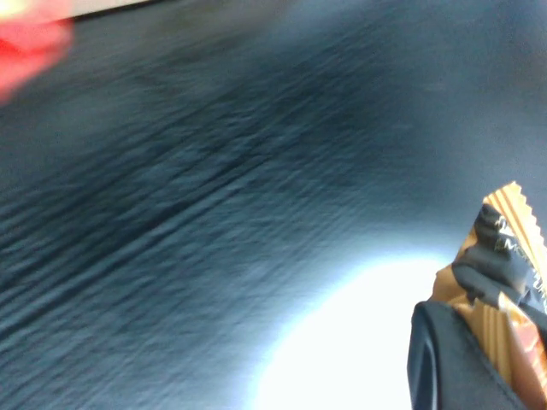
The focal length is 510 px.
Question: What's the straight distance from the spot at (102, 175) over to the spot at (145, 215), in m?
Answer: 0.029 meters

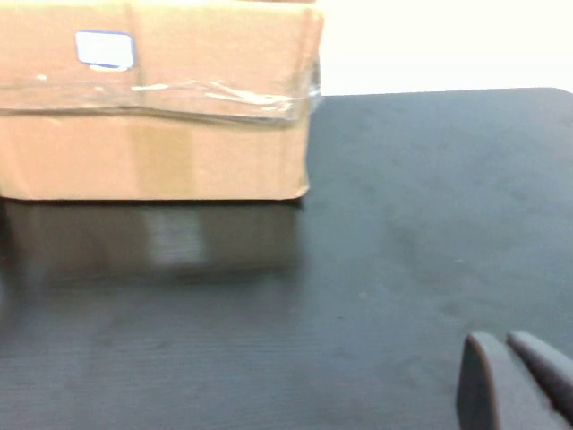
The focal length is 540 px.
Question: What's the straight distance from the spot at (190, 194) over to the spot at (344, 28), in m?
Answer: 0.338 meters

